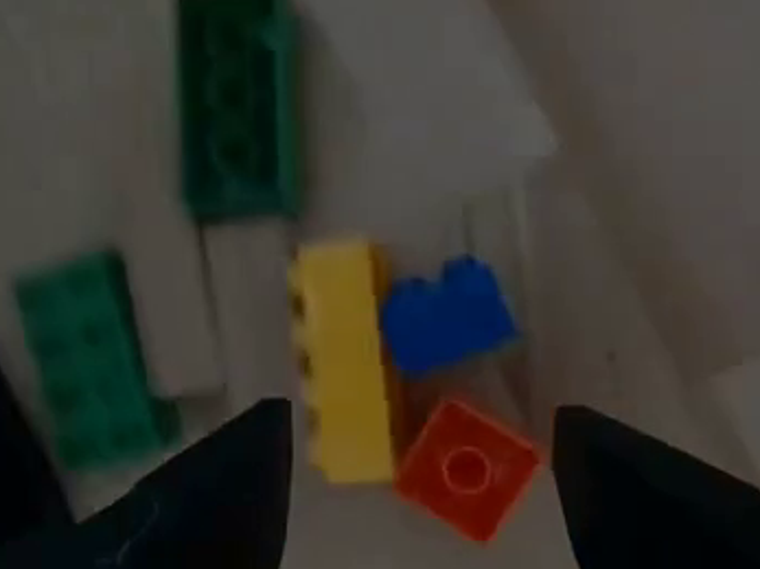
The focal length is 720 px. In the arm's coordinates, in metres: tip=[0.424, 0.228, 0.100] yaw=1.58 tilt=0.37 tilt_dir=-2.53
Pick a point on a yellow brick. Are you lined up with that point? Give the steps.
Yellow brick: at (340, 357)
Spot straight below the gripper: (468, 361)
Gap right in the image ≈ -0.034 m
Gap up in the image ≈ 0.000 m
Image right, in the arm's axes = (cos(yaw), sin(yaw)) = (cos(1.58), sin(1.58)) = (-0.009, 1.000)
Image up, in the arm's axes = (-sin(yaw), cos(yaw)) = (-1.000, -0.009)
Move = gap right × image right + gap up × image up = -0.034 × (-0.009, 1.000) + 0.000 × (-1.000, -0.009) = (0.000, -0.034) m
New position = tip + move = (0.424, 0.228) + (0.000, -0.034) = (0.424, 0.194) m
Distance to move = √(0.000² + (-0.034)²) = 0.034 m
Lined up (within 0.02 m)? 0.034 ≥ 0.02, so no
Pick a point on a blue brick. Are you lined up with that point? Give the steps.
Blue brick: at (445, 316)
Spot straight below the gripper: (468, 361)
Gap right in the image ≈ -0.006 m
Gap up in the image ≈ 0.012 m
Image right, in the arm's axes = (cos(yaw), sin(yaw)) = (cos(1.58), sin(1.58)) = (-0.009, 1.000)
Image up, in the arm's axes = (-sin(yaw), cos(yaw)) = (-1.000, -0.009)
Move = gap right × image right + gap up × image up = -0.006 × (-0.009, 1.000) + 0.012 × (-1.000, -0.009) = (-0.012, -0.006) m
New position = tip + move = (0.424, 0.228) + (-0.012, -0.006) = (0.412, 0.222) m
Distance to move = √((-0.012)² + (-0.006)²) = 0.013 m
Lined up (within 0.02 m)? 0.013 < 0.02, so yes
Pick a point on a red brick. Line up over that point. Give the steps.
Red brick: at (467, 465)
Spot straight below the gripper: (468, 361)
Gap right in the image ≈ -0.001 m
Gap up in the image ≈ -0.029 m
Image right, in the arm's axes = (cos(yaw), sin(yaw)) = (cos(1.58), sin(1.58)) = (-0.009, 1.000)
Image up, in the arm's axes = (-sin(yaw), cos(yaw)) = (-1.000, -0.009)
Move = gap right × image right + gap up × image up = -0.001 × (-0.009, 1.000) + (-0.029) × (-1.000, -0.009) = (0.029, -0.001) m
New position = tip + move = (0.424, 0.228) + (0.029, -0.001) = (0.453, 0.227) m
Distance to move = √(0.029² + (-0.001)²) = 0.029 m
Already lined up (within 0.02 m)? 0.029 ≥ 0.02, so no
